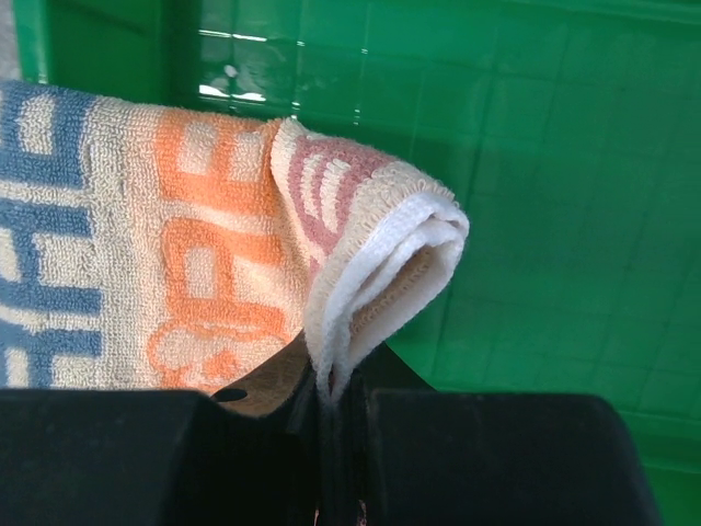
| camera depth of the point at (x=240, y=195) | 5 in |
| the point at (x=393, y=169) distance from lens | 4 in |
| sensor-to-point at (x=234, y=293) distance | 6 in |
| proximity winner the point at (x=356, y=153) vs the point at (x=631, y=46) | the point at (x=356, y=153) |
| estimated depth of the point at (x=550, y=129) | 7 in |
| camera-to-point at (x=89, y=339) distance | 6 in |
| true distance the point at (x=89, y=339) to the point at (x=356, y=153) | 5 in |
